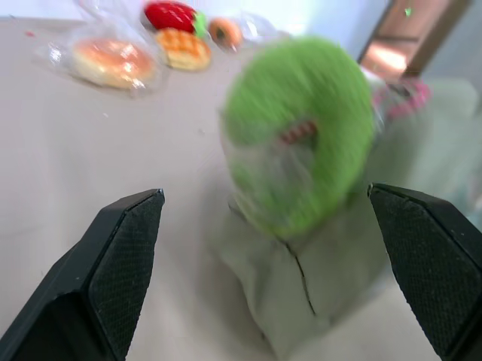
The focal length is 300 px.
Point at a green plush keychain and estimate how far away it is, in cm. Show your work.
Pixel: (298, 129)
Edge pixels: (224, 146), (373, 127)
Apparent span = sqrt((373 - 224)^2 + (146 - 127)^2) = 150 px
True span ≈ 6.2 cm
Depth = focal length * true span / apparent span = 300 * 6.2 / 150 = 12.4 cm
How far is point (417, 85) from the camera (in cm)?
12.5
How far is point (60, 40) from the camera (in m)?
0.37
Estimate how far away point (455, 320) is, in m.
0.06
